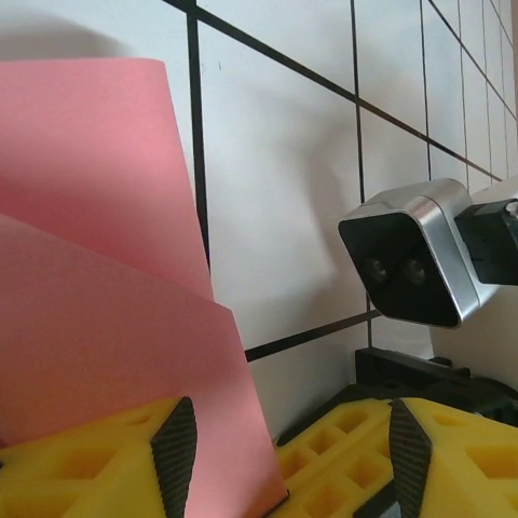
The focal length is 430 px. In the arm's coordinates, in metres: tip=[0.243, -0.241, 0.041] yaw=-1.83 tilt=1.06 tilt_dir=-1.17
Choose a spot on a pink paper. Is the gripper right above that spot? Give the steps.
Pink paper: at (64, 145)
Spot straight below the gripper: (225, 404)
Offset right in the picture ≈ -0.041 m
Offset up in the picture ≈ 0.055 m
Picture right, in the arm's axes = (cos(yaw), sin(yaw)) = (cos(-1.83), sin(-1.83)) = (-0.256, -0.967)
Picture up, in the arm's axes = (-sin(yaw), cos(yaw)) = (0.967, -0.256)
Move = offset right · picture right + offset up · picture up = -0.041 · (-0.256, -0.967) + 0.055 · (0.967, -0.256) = (0.064, 0.026) m
New position = tip + move = (0.243, -0.241) + (0.064, 0.026) = (0.307, -0.215) m
Length of the move = √(0.064² + 0.026²) = 0.069 m
Lined up (within 0.02 m)? 0.069 ≥ 0.02, so no
